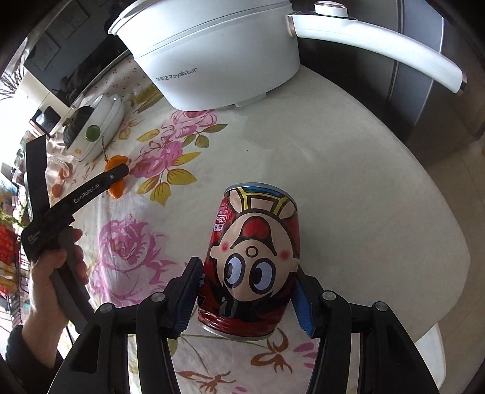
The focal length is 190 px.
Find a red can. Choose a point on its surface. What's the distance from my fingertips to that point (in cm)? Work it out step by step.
Where the fingertips would meet: at (245, 264), depth ≈ 12.9 cm
Red can: at (253, 253), depth ≈ 8.5 cm
Ahead = object depth − fingertip depth = 8.5 − 12.9 = -4.4 cm
Right of the fingertips ≈ 0.3 cm
Down from the fingertips ≈ -1.8 cm
Total distance = √(ahead² + right² + down²) = √((-4.4)² + 0.3² + (-1.8)²) = 4.8 cm
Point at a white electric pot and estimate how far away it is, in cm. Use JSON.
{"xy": [208, 54], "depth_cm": 12.9}
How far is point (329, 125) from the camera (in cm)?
16.1
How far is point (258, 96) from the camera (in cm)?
19.7
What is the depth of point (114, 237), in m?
0.20
